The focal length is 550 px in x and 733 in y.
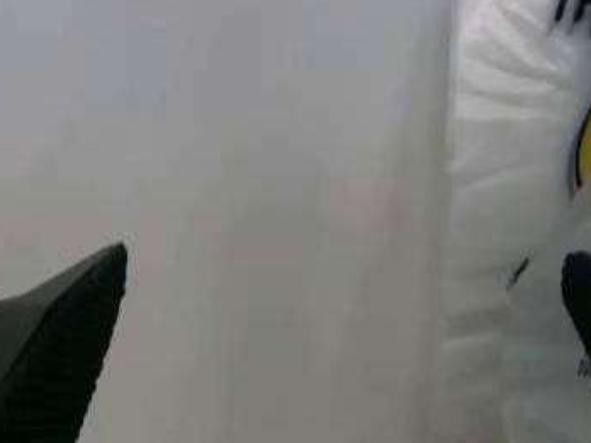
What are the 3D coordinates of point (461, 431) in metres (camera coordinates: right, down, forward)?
(0.149, 0.142, 0.487)

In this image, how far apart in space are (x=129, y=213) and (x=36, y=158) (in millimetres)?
83

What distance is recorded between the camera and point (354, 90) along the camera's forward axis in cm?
45.8

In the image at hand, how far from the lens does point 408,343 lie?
0.494 meters

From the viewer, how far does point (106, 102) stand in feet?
1.498

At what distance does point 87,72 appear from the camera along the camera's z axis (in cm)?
45.2

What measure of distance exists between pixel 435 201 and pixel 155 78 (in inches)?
9.61

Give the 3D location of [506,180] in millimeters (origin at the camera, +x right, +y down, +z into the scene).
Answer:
(170, -24, 442)

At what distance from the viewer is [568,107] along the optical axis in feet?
1.425

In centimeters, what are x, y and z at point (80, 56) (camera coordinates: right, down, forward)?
(-17.2, -9.8, 45.0)

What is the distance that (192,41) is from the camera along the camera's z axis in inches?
17.70

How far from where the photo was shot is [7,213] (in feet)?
1.546

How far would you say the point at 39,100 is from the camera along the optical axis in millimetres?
455

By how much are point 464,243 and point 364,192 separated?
88 millimetres

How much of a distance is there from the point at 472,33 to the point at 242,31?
0.589 feet

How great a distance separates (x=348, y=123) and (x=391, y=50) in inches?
2.17

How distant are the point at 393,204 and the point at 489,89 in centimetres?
10.3

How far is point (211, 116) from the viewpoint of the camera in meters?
0.460
